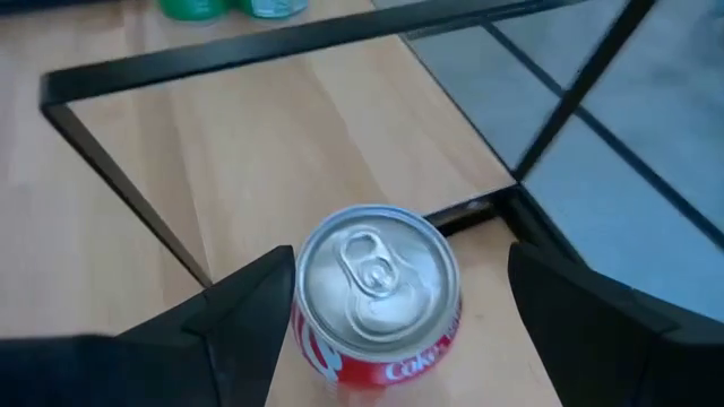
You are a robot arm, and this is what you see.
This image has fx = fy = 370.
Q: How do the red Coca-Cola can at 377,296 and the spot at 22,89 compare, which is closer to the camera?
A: The red Coca-Cola can at 377,296
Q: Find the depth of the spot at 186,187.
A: 28.4 centimeters
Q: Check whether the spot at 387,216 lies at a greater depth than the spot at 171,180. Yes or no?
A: No
